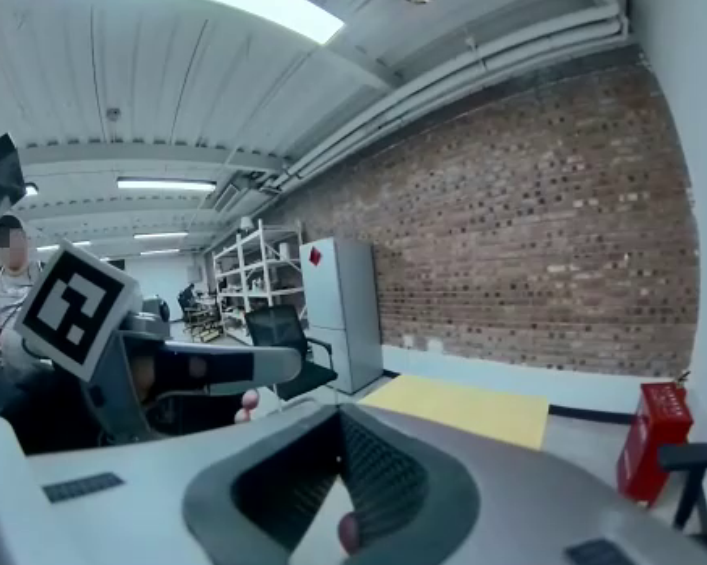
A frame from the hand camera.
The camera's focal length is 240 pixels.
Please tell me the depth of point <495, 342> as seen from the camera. 1.72 meters
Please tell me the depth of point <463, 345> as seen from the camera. 1.92 meters
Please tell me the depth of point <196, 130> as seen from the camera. 1.98 meters
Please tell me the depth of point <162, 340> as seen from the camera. 0.13 meters
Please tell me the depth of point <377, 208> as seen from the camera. 2.38 meters
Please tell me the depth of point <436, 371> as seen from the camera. 2.13 meters
